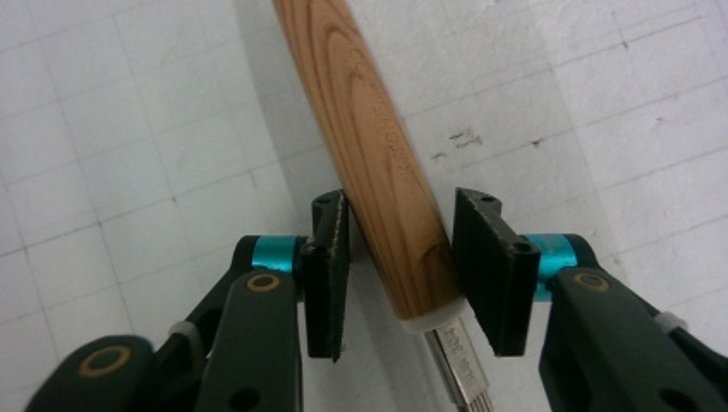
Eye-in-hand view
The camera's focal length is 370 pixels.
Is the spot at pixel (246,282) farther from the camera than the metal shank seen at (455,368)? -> no
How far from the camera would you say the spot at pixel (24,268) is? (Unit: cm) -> ~11.1 cm
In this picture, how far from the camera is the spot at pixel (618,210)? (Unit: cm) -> ~11.1 cm
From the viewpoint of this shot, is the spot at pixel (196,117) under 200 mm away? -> yes
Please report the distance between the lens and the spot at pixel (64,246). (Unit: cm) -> ~11.1 cm
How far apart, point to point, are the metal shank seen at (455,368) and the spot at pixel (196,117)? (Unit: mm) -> ~102 mm
